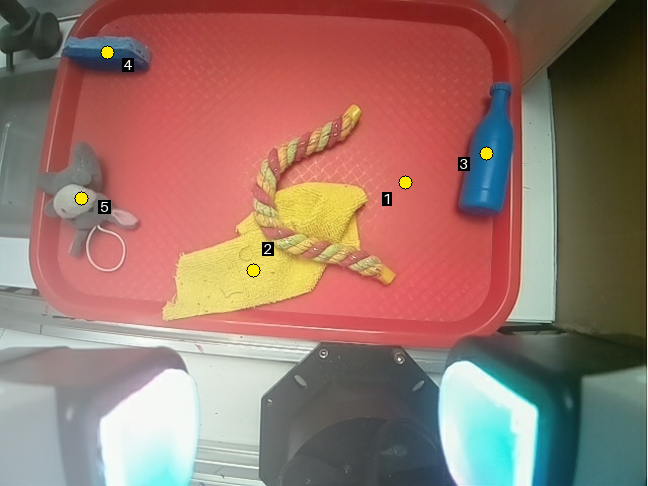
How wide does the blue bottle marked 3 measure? 3.3 cm
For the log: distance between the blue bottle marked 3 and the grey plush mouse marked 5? 31.8 cm
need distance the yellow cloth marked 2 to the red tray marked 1 14.5 cm
